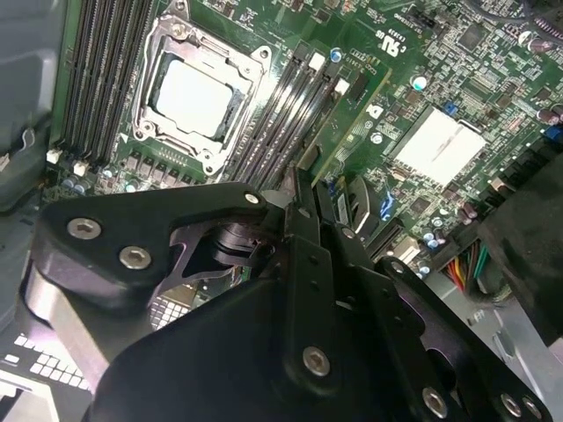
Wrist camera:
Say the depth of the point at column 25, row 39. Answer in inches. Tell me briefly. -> 7.7 inches or so.
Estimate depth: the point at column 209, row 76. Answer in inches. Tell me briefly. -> Roughly 8.7 inches from the viewpoint.
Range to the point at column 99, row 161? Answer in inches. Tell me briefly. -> Close to 10.4 inches.
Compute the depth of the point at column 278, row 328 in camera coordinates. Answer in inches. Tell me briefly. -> 2.8 inches, roughly.
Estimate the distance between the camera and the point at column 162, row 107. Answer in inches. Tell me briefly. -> Approximately 9.2 inches.
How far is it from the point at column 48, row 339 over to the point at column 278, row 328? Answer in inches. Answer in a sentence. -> My estimate is 2.0 inches.
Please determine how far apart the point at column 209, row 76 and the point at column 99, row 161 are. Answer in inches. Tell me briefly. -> 4.5 inches or so.
